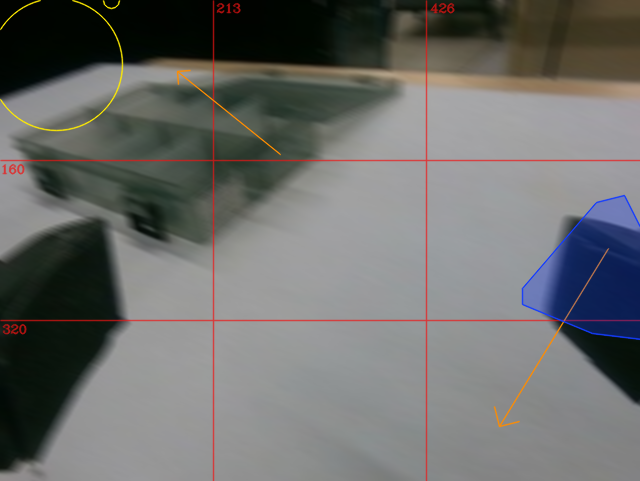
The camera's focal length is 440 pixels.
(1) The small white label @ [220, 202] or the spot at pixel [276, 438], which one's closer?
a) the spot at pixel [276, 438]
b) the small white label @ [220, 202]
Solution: a) the spot at pixel [276, 438]
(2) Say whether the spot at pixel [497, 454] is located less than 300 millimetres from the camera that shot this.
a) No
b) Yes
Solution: b) Yes
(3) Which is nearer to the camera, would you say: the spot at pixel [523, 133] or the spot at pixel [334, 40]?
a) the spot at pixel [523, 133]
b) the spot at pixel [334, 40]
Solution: a) the spot at pixel [523, 133]
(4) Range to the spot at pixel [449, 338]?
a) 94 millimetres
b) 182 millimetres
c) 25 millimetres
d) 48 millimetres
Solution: b) 182 millimetres
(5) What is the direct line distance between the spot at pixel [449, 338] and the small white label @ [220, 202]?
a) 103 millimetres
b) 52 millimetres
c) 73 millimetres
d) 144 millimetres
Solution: d) 144 millimetres
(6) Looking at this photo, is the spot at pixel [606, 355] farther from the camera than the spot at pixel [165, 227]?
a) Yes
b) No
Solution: b) No
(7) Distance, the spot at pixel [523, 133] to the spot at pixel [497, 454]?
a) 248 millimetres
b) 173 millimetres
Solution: a) 248 millimetres
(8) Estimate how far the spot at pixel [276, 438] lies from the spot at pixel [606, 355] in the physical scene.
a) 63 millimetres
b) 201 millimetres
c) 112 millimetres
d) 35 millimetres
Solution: c) 112 millimetres
